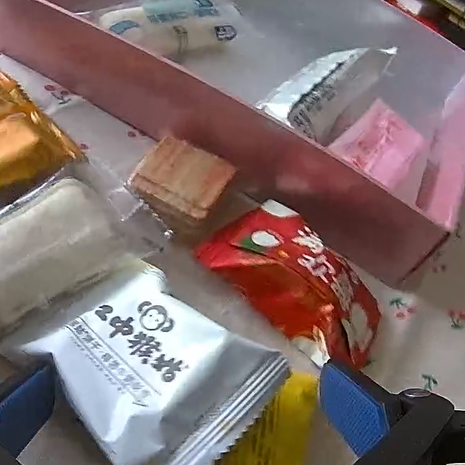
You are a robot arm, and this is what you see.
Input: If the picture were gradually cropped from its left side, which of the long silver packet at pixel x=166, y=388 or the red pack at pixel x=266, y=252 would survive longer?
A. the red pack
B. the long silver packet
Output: A
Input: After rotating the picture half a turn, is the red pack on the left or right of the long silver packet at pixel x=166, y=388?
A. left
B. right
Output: A
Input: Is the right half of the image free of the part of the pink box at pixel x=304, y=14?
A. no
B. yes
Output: A
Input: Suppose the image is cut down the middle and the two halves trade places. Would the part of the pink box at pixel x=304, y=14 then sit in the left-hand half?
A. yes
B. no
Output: A
